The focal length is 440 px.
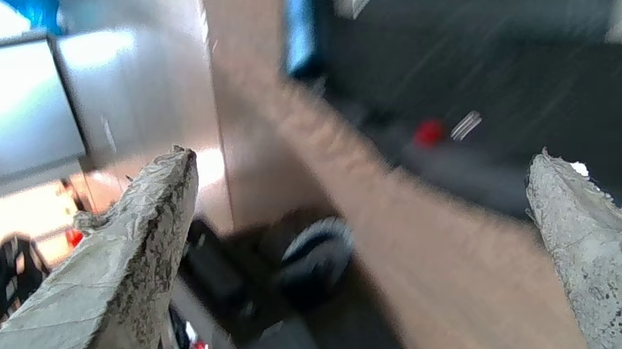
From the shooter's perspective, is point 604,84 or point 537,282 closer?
point 604,84

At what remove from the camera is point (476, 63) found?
0.388 metres

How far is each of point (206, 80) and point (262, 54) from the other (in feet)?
0.726

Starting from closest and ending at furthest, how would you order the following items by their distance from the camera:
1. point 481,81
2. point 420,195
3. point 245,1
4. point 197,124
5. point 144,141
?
point 481,81
point 420,195
point 245,1
point 197,124
point 144,141

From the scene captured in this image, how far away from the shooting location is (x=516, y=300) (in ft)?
1.473

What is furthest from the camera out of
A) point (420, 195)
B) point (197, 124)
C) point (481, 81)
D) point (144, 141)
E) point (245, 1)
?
point (144, 141)

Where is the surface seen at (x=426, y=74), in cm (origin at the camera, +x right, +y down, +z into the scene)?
(11.4, -9.8, 43.4)

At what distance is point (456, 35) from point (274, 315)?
0.358 metres

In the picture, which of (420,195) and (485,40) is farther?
(420,195)

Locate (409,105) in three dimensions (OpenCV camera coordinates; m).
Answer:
(0.103, -0.073, 0.465)

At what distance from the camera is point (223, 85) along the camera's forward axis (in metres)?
0.785

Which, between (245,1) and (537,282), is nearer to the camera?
(537,282)

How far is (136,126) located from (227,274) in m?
0.907

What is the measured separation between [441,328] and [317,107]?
1.094 feet

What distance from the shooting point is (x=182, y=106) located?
975mm

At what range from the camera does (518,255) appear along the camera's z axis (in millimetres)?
427

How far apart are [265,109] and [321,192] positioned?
16.2 centimetres

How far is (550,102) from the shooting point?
1.147 feet

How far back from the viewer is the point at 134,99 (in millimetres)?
1244

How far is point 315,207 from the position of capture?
694 millimetres

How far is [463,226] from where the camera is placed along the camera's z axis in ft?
1.540

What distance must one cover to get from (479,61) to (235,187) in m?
0.614

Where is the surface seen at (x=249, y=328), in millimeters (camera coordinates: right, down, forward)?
(-69, 175, 494)
